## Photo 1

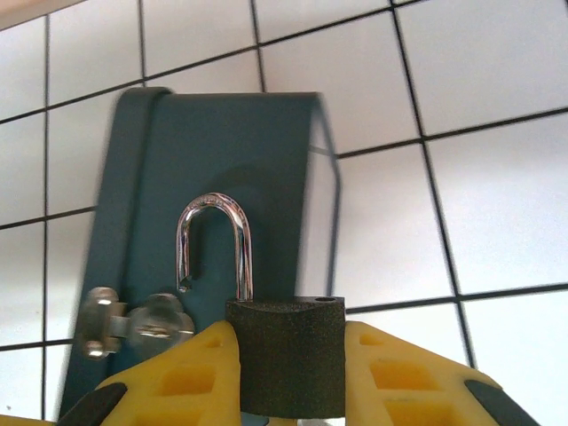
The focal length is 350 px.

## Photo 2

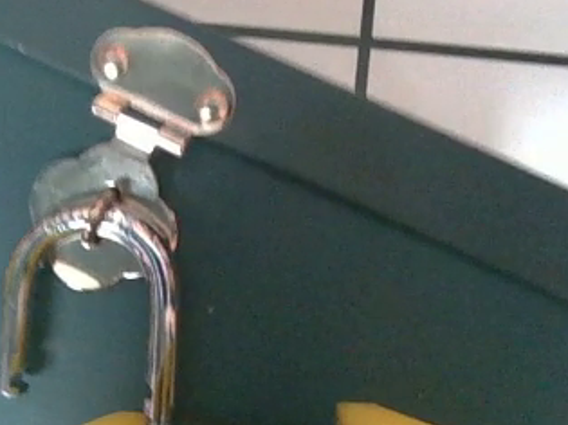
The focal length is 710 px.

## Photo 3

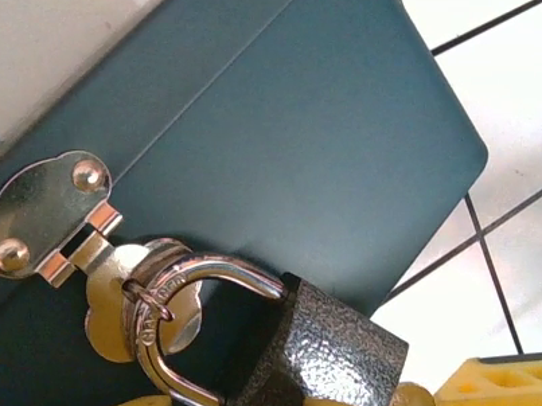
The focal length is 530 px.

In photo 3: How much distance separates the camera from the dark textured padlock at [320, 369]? 9.3 cm
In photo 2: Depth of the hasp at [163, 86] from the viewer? 10.7 cm
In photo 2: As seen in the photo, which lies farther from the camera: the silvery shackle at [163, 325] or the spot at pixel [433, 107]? the spot at pixel [433, 107]
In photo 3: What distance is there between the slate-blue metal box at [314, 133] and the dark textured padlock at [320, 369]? 4.4 cm
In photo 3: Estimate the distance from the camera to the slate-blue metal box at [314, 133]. 10.5 cm
